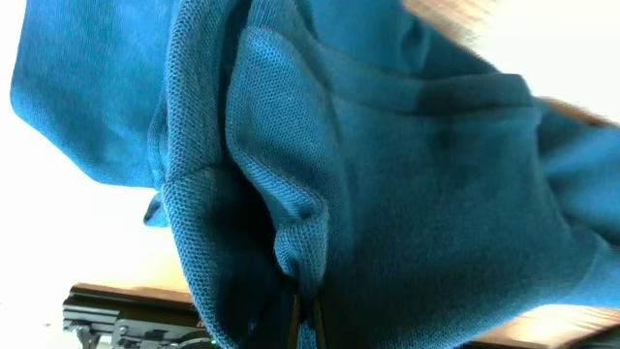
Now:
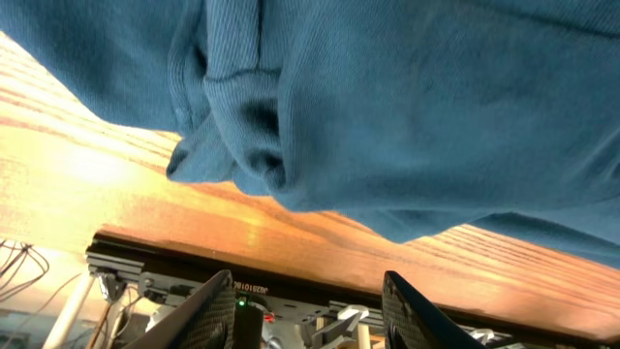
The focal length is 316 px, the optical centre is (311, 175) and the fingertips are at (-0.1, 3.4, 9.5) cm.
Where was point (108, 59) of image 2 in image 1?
[103, 137]
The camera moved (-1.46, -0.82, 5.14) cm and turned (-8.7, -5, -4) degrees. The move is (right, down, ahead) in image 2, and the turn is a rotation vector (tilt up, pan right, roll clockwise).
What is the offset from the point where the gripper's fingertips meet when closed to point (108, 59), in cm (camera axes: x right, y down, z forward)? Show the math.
In image 1: (103, 137)
Lens distortion: small
With the camera's turn undone = (103, 137) rotated by (8.7, 5, 4) degrees = (139, 77)
Parallax in x = 139 − 108 = 31 px
Pixels from centre = 139 − 311 = -172 px
Depth = (focal length × move right − pixels from centre × move ahead) ÷ parallax = (316 × (-1.46) − (-172) × 5.14) ÷ 31 = (-461.36 − (-884.08)) ÷ 31 = 422.72 ÷ 31 = 13.6 cm
Right of the camera = (x − centre x) × depth ÷ focal length = (108 − 311) × 13.6 ÷ 316 = -8.7 cm
Down from the camera = (y − centre y) × depth ÷ focal length = (59 − 175) × 13.6 ÷ 316 = -5.0 cm
Offset = (right, down, depth) − fingertips = (-8.7, -5.0, 13.6) − (-0.1, 3.4, 9.5) = (-8.6, -8.4, 4.1) cm
Between the fingers? no
